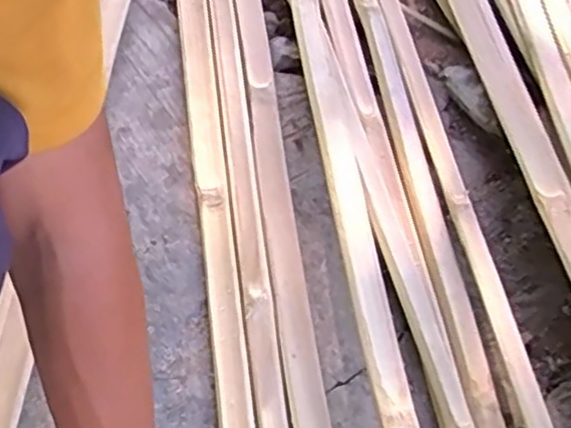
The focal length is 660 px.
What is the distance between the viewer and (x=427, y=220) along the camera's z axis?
0.644m

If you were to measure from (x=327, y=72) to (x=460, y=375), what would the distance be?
1.049ft

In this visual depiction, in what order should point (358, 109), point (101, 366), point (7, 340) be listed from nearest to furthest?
point (101, 366) < point (7, 340) < point (358, 109)

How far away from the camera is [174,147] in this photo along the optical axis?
657 mm

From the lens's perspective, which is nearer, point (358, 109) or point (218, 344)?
point (218, 344)

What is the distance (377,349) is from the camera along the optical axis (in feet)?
1.739

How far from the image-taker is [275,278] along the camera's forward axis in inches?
23.39

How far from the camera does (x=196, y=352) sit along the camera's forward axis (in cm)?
56.3

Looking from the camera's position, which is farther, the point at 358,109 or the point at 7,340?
the point at 358,109

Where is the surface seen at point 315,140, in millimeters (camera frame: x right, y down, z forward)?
(27, -70, 666)

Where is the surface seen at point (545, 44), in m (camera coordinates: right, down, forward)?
(0.273, -0.177, 0.763)

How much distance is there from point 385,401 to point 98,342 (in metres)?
0.257

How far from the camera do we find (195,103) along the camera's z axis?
2.222 feet

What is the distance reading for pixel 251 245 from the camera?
60.4 centimetres

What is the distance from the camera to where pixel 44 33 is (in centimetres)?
25.4

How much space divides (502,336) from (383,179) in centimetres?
18.1

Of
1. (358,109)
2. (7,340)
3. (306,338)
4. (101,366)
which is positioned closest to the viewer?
(101,366)

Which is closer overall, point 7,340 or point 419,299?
point 7,340

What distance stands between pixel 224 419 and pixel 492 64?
461 mm

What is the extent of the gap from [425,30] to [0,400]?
1.943ft

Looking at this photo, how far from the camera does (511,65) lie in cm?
73.8

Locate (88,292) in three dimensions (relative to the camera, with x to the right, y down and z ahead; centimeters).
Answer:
(-10.1, 4.0, 32.9)

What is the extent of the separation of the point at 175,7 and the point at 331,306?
374mm
